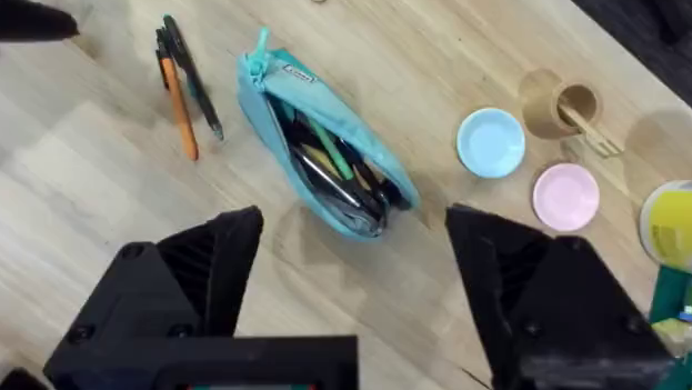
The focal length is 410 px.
Estimate the camera's range to the spot at pixel (230, 46).
Options: 838 mm | 454 mm
Answer: 454 mm
Find the real distance, not the image one, between the spot at pixel (539, 162) and the spot at pixel (230, 46).
Options: 211 mm | 381 mm | 689 mm
Answer: 381 mm
If you measured straight from the spot at pixel (137, 83) to the spot at pixel (154, 49) with a ruler, what would you get?
Options: 43 mm | 12 mm | 82 mm | 23 mm
Answer: 43 mm
Estimate how far from the lens the spot at pixel (539, 162) is.
Options: 974 mm | 477 mm
Answer: 477 mm
Say the depth of the spot at pixel (667, 62).
Options: 1355 mm | 2583 mm
Answer: 1355 mm
What's the camera's distance to the spot at pixel (137, 83)?
Options: 452 mm | 901 mm | 114 mm | 227 mm
Answer: 452 mm
How far does the spot at pixel (660, 240) sit from the spot at pixel (47, 219)?
Options: 281 mm | 439 mm | 687 mm | 1075 mm
Answer: 687 mm
